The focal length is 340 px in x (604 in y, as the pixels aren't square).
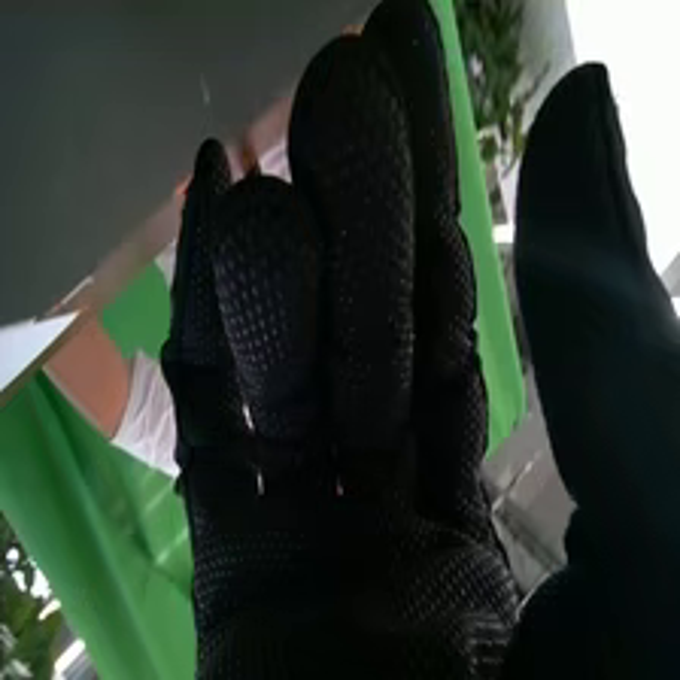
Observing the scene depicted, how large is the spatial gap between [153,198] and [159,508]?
129.2 cm

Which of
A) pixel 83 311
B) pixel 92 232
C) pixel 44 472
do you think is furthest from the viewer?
pixel 44 472

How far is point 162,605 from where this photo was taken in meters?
1.347

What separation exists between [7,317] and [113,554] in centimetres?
135.3

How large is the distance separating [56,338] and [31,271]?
157mm

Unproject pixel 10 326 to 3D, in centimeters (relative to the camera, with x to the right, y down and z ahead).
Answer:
(-22.5, -0.4, 23.0)

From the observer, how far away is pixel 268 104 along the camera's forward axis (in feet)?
0.950

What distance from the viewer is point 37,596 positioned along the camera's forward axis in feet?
7.811

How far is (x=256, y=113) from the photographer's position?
0.288 m

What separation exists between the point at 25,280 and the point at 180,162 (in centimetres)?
10.3

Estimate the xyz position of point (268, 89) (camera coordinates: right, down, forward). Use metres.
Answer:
(-0.061, -0.115, 0.282)

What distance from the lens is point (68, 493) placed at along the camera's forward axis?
126.8cm

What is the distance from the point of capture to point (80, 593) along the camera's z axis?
50.31 inches

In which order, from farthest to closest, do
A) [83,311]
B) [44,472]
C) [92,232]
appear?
1. [44,472]
2. [83,311]
3. [92,232]

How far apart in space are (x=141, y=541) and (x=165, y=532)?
87mm

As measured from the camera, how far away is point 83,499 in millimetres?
1282

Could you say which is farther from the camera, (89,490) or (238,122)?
(89,490)

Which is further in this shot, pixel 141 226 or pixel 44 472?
pixel 44 472

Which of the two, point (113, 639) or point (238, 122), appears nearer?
point (238, 122)

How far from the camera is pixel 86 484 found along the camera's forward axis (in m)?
1.280

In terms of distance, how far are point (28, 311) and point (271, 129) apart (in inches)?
8.20

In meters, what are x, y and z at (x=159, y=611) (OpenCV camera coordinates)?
(-0.726, 0.609, 1.345)

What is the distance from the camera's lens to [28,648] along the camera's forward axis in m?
2.365
